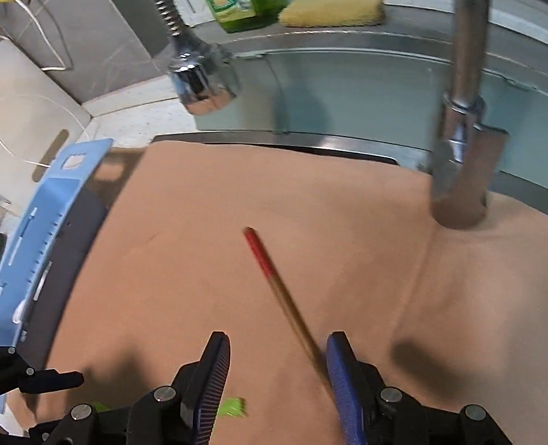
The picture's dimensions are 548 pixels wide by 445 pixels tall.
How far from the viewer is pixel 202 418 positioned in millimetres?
66

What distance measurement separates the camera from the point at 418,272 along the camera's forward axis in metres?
0.178

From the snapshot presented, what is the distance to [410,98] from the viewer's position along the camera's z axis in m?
0.227

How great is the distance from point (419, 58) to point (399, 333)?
8.28 inches

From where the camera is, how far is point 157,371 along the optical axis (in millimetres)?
197

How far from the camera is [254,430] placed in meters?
0.156

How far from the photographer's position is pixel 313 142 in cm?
30.8

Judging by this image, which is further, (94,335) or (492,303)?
(94,335)

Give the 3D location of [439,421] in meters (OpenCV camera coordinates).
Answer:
(0.049, 0.056, 0.059)

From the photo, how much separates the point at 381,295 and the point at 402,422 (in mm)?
127

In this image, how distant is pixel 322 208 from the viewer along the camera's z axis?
22.5cm

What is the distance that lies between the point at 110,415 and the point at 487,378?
0.666 feet

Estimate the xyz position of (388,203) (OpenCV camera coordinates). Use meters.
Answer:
(0.088, -0.016, 0.210)

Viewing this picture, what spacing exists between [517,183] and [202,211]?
315mm

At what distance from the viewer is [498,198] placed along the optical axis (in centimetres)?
18.3

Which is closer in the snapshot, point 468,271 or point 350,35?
point 468,271

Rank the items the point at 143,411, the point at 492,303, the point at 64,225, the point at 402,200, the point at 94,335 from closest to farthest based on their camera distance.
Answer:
the point at 143,411, the point at 492,303, the point at 402,200, the point at 94,335, the point at 64,225

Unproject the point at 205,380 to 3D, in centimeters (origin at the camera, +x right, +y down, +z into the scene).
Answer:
(-2.2, 4.9, 7.9)

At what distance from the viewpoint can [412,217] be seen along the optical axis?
0.199 meters

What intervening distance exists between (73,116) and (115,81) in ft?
0.546

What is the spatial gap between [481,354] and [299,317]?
0.130m

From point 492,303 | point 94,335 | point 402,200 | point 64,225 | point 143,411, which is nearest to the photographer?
point 143,411

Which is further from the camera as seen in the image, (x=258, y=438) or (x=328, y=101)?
(x=328, y=101)
